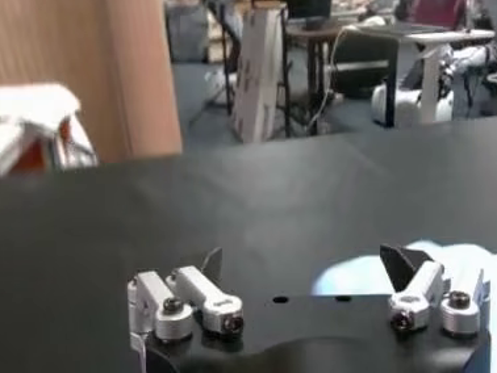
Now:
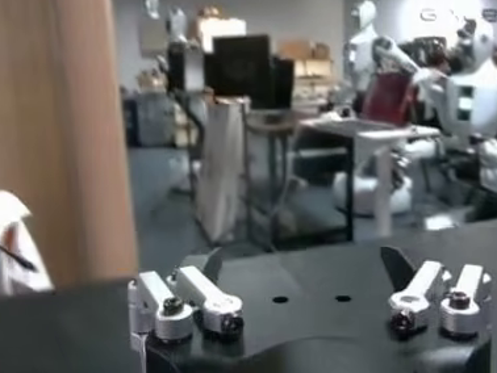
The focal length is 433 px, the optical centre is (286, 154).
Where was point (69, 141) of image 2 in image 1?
[109, 44]
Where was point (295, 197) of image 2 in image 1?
[332, 110]
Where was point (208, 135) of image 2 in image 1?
[243, 47]
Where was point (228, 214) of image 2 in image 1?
[266, 123]
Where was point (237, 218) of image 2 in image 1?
[275, 127]
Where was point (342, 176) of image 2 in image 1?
[381, 89]
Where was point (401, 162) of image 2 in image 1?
[448, 69]
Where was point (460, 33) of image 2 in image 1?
out of view
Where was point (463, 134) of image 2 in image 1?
out of view
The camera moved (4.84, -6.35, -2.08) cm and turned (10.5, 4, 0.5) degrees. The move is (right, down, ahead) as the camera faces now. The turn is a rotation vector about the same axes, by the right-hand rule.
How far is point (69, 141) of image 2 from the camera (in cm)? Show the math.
In image 1: (109, 44)
Lens distortion: small
Without the rotation = (109, 44) rotated by (-10.5, -4, -0.5) degrees = (78, 125)
Shift in y = 125 - 141 = -16 px
Pixels from centre = 125 - 154 = -29 px
Depth = (focal length · move down - pixels from centre · move ahead) / shift = (433 · (-6.35) - (-29) · (-2.08)) / (-16) = (-2749.55 - 60.32) / (-16) = -2809.87 / (-16) = 175.6 cm
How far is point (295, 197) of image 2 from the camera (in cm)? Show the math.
In image 1: (332, 110)
Lens distortion: small
Without the rotation = (332, 110) rotated by (-10.5, -4, -0.5) degrees = (301, 189)
Shift in y = 189 - 197 = -8 px, too small to triangulate
Estimated depth ≈ 364.2 cm
